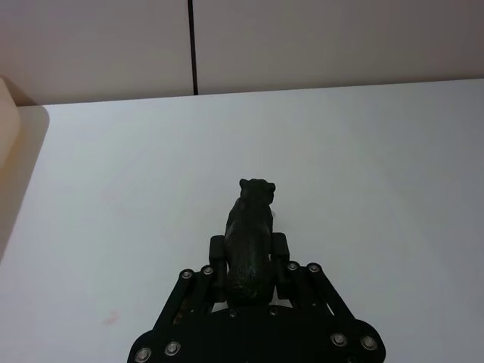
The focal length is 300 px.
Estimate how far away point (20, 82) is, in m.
0.279
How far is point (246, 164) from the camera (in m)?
0.261
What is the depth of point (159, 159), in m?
0.254
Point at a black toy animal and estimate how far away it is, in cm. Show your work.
Pixel: (249, 223)
Edge pixels: (225, 241), (270, 242)
Size in the image = √((270 - 225)² + (242 - 241)²) = 45 px
Physical size ≈ 2.3 cm
Distance = focal length × physical size / size in the image = 300 × 2.3 / 45 = 15.3 cm
